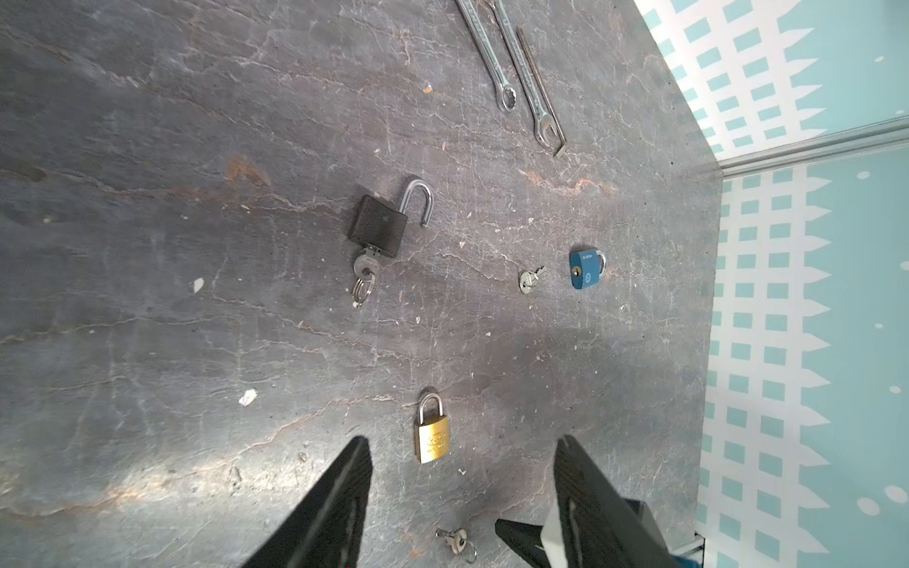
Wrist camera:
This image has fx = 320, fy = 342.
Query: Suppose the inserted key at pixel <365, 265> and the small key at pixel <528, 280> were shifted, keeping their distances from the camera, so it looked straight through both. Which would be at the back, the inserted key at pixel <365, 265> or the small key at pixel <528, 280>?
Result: The small key.
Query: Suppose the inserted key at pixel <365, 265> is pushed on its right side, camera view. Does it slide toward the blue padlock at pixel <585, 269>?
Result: No.
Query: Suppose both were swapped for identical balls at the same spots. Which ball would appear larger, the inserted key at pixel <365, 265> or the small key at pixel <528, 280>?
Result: The inserted key.
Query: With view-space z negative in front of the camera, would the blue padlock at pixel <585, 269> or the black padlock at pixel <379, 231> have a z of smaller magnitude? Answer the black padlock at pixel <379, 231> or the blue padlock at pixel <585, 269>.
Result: The black padlock.
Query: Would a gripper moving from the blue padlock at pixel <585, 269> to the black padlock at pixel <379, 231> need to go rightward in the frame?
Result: No.
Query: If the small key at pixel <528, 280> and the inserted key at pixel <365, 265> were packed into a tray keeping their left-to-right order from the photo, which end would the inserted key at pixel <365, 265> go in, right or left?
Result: Left.
